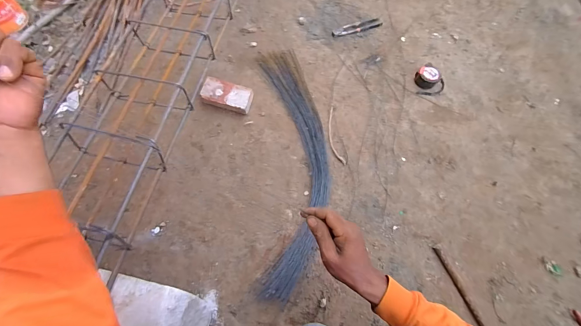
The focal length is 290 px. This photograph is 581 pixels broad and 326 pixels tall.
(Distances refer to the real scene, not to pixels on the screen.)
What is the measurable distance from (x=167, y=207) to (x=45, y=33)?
0.829m

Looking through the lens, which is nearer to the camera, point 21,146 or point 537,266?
point 21,146

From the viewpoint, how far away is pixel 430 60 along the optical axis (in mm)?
1084

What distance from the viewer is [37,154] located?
268 millimetres

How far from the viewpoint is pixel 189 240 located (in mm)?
708

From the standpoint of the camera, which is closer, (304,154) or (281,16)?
(304,154)

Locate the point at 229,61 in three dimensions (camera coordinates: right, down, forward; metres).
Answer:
(-0.218, -0.359, 1.010)

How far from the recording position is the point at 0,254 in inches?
9.42

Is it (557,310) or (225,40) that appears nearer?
(557,310)

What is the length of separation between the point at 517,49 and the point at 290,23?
33.68 inches

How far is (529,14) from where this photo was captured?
48.12 inches

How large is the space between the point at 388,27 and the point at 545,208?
0.821 m

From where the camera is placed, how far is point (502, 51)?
44.28 inches

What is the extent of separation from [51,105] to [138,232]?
1.750ft

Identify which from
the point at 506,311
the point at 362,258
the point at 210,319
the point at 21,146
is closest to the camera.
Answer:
the point at 21,146

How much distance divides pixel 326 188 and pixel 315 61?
50.5 centimetres

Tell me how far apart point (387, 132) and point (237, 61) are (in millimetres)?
567

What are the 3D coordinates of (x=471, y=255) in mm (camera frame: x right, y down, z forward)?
(469, 241, 766)

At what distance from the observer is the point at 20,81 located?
25.4cm

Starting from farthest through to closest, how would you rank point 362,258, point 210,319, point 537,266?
point 537,266
point 210,319
point 362,258

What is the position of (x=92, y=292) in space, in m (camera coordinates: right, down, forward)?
(-0.198, 0.129, 0.279)

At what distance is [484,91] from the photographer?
1.025 m

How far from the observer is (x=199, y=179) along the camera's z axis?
800mm
